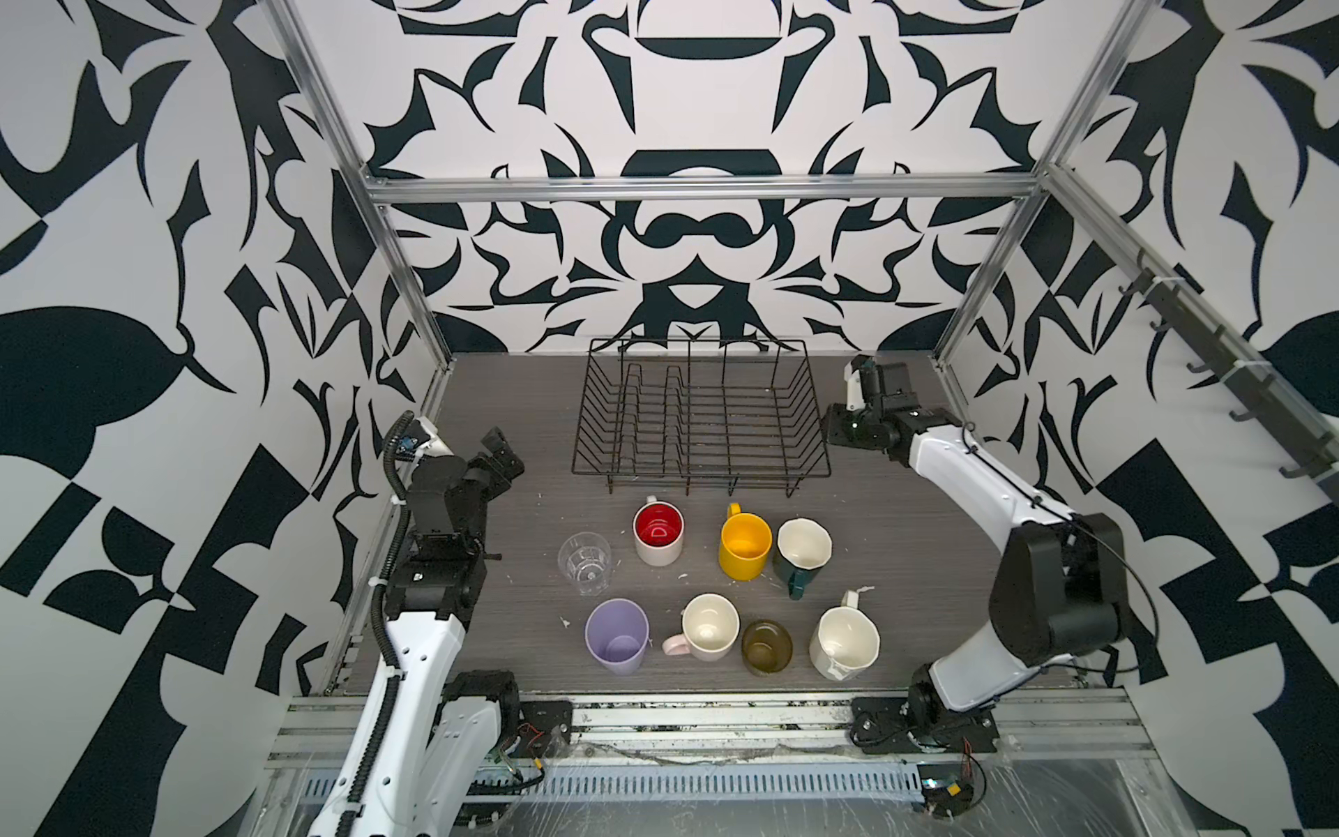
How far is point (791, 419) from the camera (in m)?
1.083
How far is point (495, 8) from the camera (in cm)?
76.5
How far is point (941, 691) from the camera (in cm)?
64.4
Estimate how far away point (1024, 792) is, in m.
0.705
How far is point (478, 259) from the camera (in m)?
1.087
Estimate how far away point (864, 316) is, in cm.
120.1
